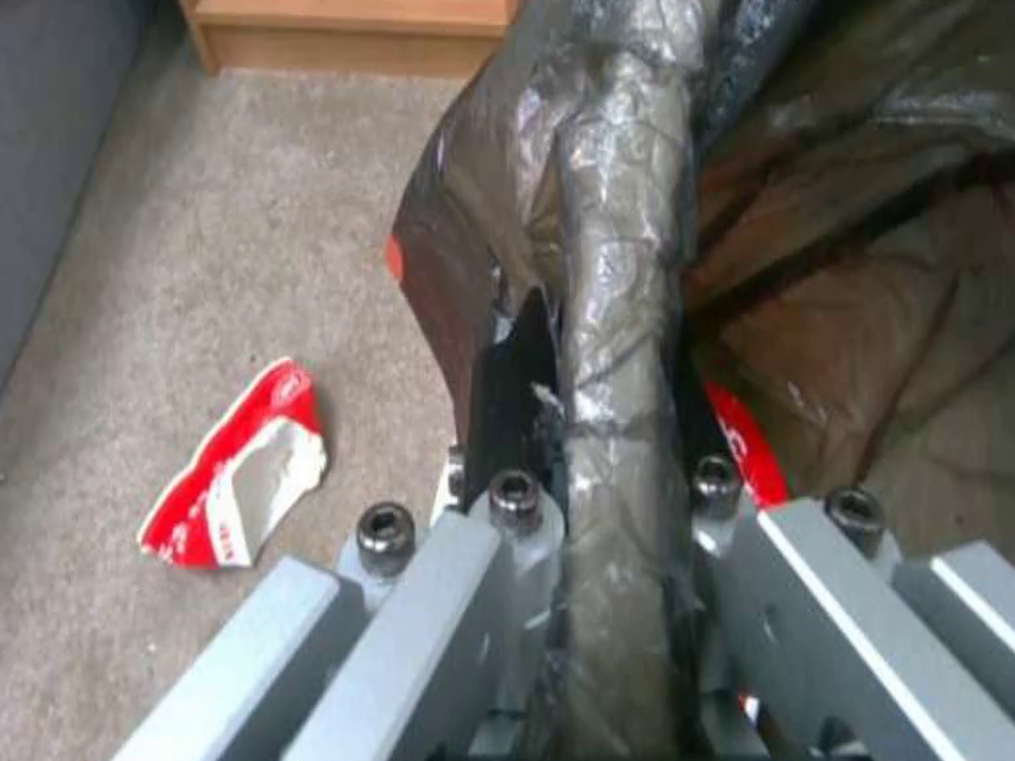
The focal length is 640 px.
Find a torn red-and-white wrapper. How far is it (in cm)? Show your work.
Location: (258, 461)
Opposite edges: (202, 442), (287, 511)
Size in pixels = sqrt((287 - 202)**2 + (511 - 442)**2) = 109 px
Actual size ~ 8.8 cm
Depth = focal length * actual size / size in pixels = 640 * 8.8 / 109 = 51.7 cm
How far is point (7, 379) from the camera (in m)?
0.611
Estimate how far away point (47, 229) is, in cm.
65.9
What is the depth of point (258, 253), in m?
0.673
